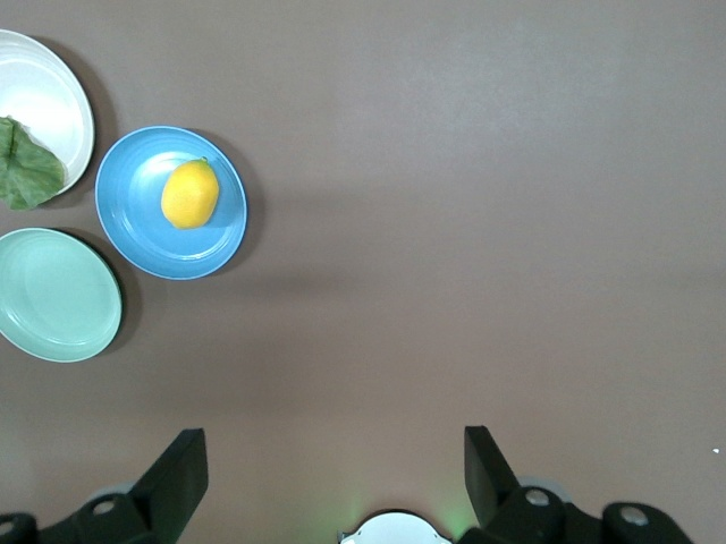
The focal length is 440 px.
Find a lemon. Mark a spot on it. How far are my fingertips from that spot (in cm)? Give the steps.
Where the fingertips would meet: pixel (336, 433), depth ≈ 16.4 cm
Lemon: pixel (190, 193), depth ≈ 51.5 cm
Ahead = object depth − fingertip depth = 51.5 − 16.4 = 35.1 cm
Right of the fingertips ≈ -19.6 cm
Down from the fingertips ≈ -15.5 cm
Total distance = √(ahead² + right² + down²) = √(35.1² + (-19.6)² + (-15.5)²) = 43.1 cm
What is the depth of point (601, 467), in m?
0.663
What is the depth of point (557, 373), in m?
0.625
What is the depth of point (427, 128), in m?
0.544
